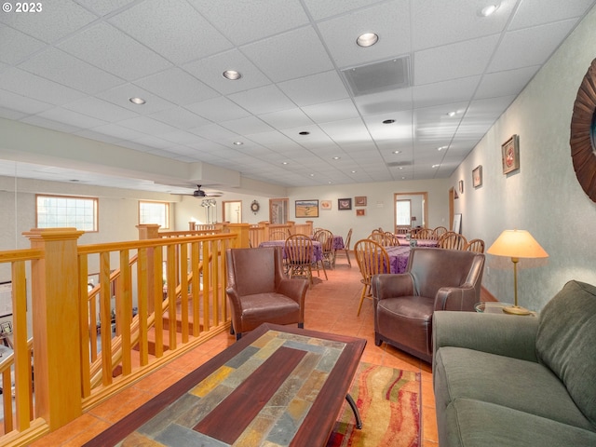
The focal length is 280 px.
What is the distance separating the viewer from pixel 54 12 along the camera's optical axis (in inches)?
66.8

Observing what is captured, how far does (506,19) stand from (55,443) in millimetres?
3557

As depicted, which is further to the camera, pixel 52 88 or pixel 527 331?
pixel 52 88

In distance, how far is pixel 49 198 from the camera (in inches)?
312

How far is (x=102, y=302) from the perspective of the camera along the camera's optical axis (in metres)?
1.78

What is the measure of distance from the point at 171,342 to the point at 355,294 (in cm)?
272

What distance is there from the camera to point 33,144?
3674 mm

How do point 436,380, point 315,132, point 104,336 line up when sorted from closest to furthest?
point 436,380 → point 104,336 → point 315,132

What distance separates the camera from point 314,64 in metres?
2.33

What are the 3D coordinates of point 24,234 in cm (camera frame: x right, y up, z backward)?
(-141, -6, -146)

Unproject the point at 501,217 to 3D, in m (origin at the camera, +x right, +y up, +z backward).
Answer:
(2.54, 0.08, -3.54)

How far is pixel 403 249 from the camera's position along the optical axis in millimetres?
4055

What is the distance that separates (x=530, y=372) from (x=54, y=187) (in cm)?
997

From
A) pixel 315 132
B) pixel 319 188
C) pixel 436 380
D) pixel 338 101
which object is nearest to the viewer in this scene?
pixel 436 380

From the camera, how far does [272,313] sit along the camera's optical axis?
2.49m

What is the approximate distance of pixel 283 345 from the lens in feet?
5.16

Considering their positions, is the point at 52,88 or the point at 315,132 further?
the point at 315,132

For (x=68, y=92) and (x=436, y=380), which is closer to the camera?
(x=436, y=380)

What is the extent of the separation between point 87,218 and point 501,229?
34.3 ft

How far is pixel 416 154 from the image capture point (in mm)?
5539

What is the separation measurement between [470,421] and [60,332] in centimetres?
195

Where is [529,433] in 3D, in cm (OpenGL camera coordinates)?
(74, -68, -91)

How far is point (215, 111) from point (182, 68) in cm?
94
